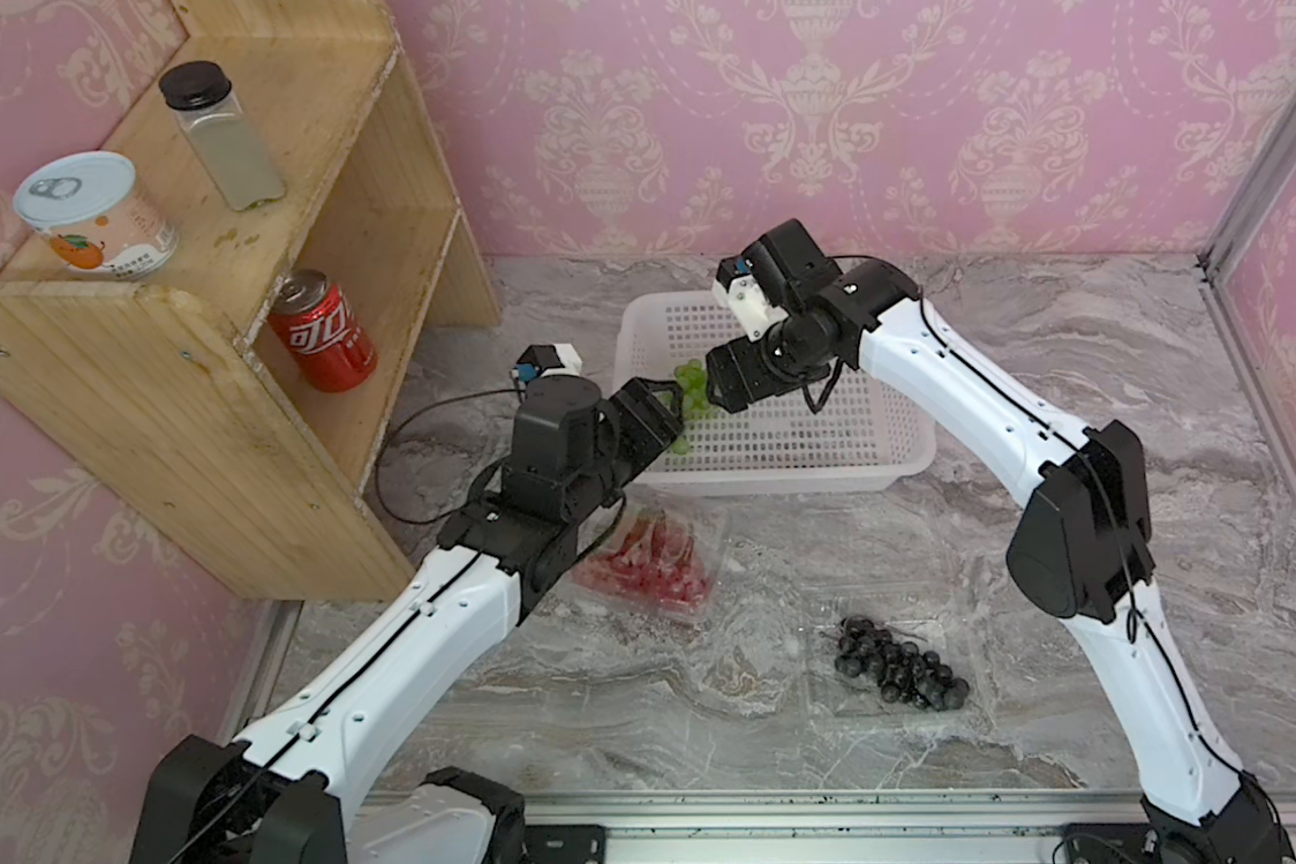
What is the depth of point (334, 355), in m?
0.779
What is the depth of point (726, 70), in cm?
102.6
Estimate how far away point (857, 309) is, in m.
0.677
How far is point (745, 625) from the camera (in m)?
0.898
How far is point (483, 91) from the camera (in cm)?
105.5
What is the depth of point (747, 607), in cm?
91.0
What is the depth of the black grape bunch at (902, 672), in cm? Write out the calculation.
Endpoints: (841, 640), (963, 704)
Actual span: about 12.7 cm
Span in the image = sqrt((963 - 841)^2 + (704 - 640)^2) = 138 px
Focal length: about 860 px
Distance from the camera = focal length * actual span / span in the image = 860 * 12.7 / 138 = 79.1 cm
